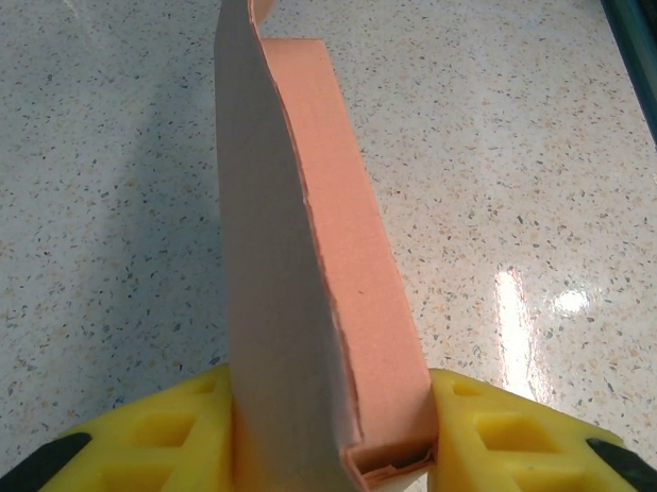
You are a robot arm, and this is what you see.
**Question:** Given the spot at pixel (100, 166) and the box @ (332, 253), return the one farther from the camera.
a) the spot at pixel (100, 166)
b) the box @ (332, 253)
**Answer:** a) the spot at pixel (100, 166)

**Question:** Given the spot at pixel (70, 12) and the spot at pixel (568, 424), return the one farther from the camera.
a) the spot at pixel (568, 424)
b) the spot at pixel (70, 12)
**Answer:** b) the spot at pixel (70, 12)

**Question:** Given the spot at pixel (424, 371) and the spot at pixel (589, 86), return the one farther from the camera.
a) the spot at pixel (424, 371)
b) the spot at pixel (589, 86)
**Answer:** b) the spot at pixel (589, 86)

